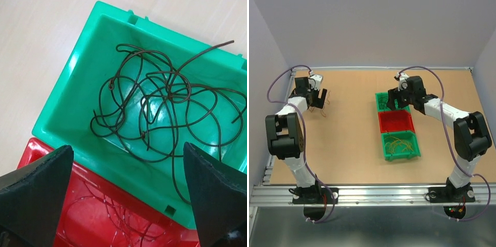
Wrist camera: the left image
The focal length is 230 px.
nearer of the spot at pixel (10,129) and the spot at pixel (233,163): the spot at pixel (233,163)
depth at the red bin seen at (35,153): 7.4 inches
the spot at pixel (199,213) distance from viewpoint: 4.5 inches
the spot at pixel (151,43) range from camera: 7.1 inches
